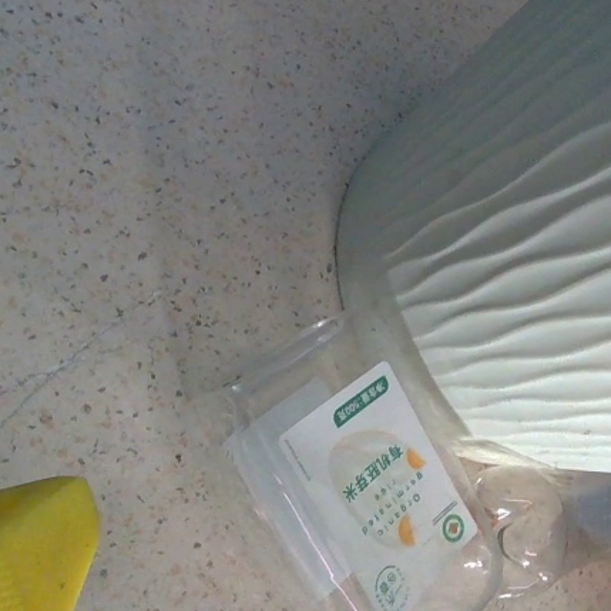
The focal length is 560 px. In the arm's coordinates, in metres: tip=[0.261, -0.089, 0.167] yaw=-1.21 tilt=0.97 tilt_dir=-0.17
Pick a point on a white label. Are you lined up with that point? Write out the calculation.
White label: at (380, 490)
Going straight down, the gripper lands at: (131, 495)
Offset right in the image ≈ 0.081 m
Offset up in the image ≈ 0.003 m
Image right, in the arm's axes = (cos(yaw), sin(yaw)) = (cos(-1.21), sin(-1.21)) = (0.353, -0.936)
Image up, in the arm's axes = (-sin(yaw), cos(yaw)) = (0.936, 0.353)
Move = offset right · image right + offset up · image up = 0.081 · (0.353, -0.936) + 0.003 · (0.936, 0.353) = (0.031, -0.075) m
New position = tip + move = (0.261, -0.089) + (0.031, -0.075) = (0.292, -0.164) m
Length of the move = √(0.031² + (-0.075)²) = 0.081 m
Lined up (within 0.02 m)? 0.081 ≥ 0.02, so no
